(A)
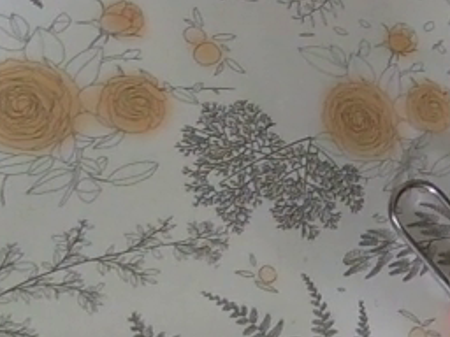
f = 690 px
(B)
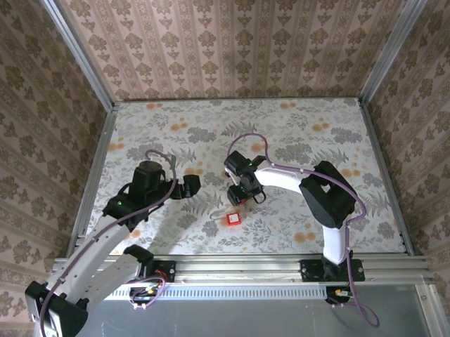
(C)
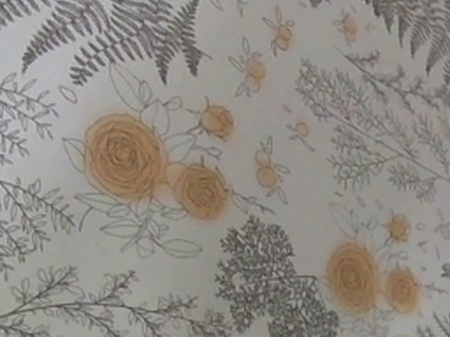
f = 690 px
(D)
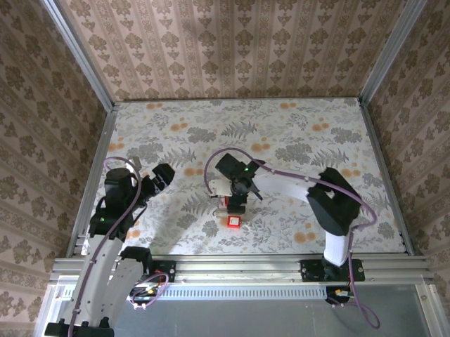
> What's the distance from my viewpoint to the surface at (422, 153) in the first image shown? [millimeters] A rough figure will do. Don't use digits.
Three hundred twenty-six millimetres.
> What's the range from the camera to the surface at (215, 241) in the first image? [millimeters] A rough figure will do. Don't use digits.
Two hundred eighty-three millimetres.
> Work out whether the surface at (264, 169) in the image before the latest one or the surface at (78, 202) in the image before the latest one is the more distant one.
The surface at (264, 169) in the image before the latest one.
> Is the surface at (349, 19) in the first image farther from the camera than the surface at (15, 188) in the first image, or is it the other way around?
The surface at (349, 19) in the first image.
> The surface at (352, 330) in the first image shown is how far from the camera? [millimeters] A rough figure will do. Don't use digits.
Two hundred eighty-five millimetres.
